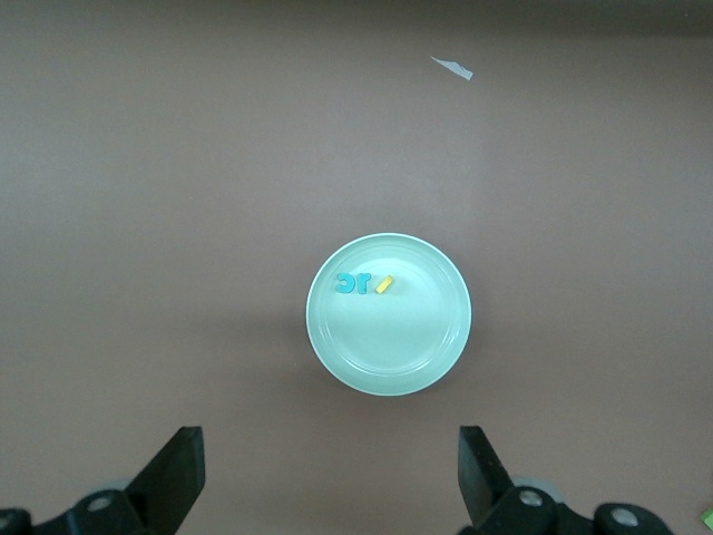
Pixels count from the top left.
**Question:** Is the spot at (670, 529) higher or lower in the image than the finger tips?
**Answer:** Lower

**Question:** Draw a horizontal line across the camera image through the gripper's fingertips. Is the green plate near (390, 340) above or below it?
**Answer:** Above

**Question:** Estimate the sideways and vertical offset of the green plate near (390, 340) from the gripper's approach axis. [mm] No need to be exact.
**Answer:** Right: 48 millimetres, down: 55 millimetres

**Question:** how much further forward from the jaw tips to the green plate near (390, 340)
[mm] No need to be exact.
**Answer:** Around 371 millimetres

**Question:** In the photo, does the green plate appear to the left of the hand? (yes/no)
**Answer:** No

